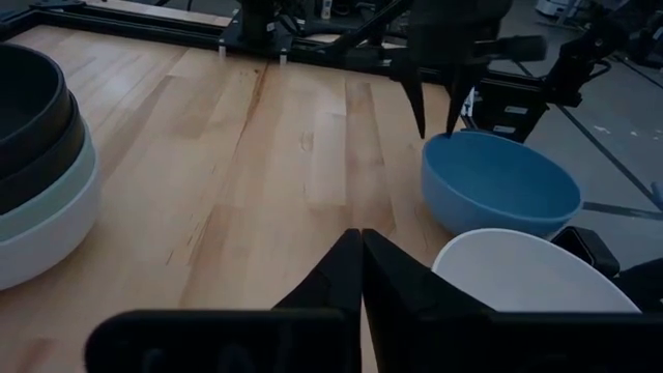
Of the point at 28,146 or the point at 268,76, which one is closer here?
the point at 28,146

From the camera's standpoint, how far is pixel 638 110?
321.3 cm

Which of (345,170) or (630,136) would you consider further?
(630,136)

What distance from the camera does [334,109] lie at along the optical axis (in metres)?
0.521

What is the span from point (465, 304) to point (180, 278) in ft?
0.871

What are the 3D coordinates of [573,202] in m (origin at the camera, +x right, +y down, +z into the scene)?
(0.227, 0.012, 0.315)

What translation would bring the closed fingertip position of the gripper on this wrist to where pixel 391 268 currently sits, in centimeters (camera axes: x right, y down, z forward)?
(0.3, -0.1, -3.4)

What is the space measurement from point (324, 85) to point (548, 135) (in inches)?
101.38

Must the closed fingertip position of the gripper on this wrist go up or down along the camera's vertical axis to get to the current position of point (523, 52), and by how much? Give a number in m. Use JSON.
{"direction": "up", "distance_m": 0.146}

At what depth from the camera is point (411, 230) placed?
1.177 feet

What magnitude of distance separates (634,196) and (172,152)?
2.711m

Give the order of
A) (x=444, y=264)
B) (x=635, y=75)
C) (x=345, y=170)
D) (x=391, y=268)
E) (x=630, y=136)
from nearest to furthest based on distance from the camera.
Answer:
(x=391, y=268) → (x=444, y=264) → (x=345, y=170) → (x=630, y=136) → (x=635, y=75)

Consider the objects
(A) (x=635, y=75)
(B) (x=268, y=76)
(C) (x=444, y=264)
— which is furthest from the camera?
(A) (x=635, y=75)

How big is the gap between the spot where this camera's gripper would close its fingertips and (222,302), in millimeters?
197

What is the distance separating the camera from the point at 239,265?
292 mm

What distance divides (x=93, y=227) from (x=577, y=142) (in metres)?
3.074

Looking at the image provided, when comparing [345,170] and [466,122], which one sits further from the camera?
[466,122]

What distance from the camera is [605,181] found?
7.167ft

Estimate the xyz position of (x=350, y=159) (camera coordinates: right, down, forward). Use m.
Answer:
(0.022, -0.040, 0.432)

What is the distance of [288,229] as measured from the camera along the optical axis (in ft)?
1.085

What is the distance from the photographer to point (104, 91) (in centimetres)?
45.0

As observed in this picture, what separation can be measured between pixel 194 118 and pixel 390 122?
0.283 meters

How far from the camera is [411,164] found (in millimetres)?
448

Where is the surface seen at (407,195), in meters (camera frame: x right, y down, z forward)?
(0.088, 0.006, 0.399)

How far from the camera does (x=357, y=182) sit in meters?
0.401

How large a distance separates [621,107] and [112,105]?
4160 mm

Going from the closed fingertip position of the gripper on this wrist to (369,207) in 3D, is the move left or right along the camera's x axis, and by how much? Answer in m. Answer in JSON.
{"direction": "right", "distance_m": 0.029}
